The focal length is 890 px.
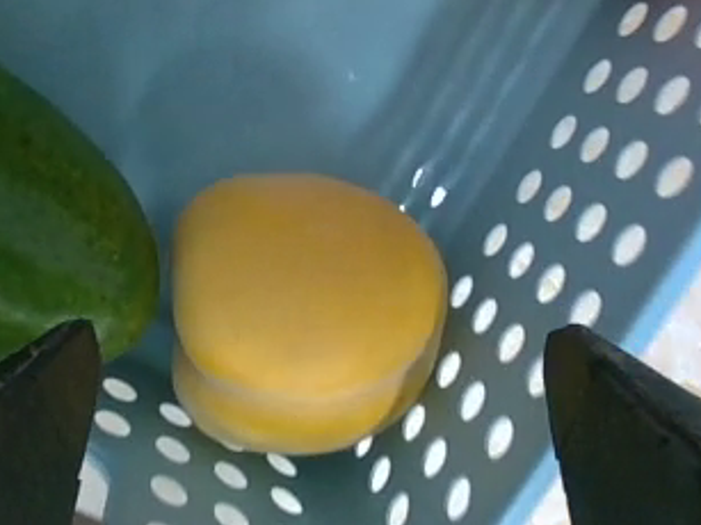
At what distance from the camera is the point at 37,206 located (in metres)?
0.16

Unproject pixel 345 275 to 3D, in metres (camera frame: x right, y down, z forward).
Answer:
(-0.001, 0.002, 0.176)

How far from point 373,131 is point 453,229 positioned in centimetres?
3.3

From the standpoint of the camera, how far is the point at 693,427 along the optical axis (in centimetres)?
10.1

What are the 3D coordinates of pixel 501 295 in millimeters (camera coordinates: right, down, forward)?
(33, 7, 200)

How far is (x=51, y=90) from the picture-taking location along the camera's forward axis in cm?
20.3

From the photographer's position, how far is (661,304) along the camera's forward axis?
0.16m

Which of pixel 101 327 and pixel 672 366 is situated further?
pixel 672 366

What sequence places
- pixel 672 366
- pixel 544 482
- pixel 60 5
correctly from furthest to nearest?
pixel 672 366, pixel 60 5, pixel 544 482

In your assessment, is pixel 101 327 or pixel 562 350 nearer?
pixel 562 350

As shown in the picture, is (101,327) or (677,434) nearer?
(677,434)

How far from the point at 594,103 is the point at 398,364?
0.07 meters

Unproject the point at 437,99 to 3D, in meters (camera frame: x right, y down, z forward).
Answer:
(0.021, -0.040, 0.220)

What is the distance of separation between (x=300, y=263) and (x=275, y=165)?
51 mm

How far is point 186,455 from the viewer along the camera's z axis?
0.647ft

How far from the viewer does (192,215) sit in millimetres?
183

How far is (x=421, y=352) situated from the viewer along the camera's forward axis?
188mm

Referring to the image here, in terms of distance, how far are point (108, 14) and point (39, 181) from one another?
5.8 cm

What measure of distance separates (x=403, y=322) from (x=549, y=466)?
3.9 cm

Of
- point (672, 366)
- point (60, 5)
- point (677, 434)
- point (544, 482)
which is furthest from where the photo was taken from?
point (672, 366)

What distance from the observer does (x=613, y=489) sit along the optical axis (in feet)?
0.39

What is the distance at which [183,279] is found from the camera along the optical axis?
177 mm

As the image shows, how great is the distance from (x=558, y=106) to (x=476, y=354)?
64 millimetres
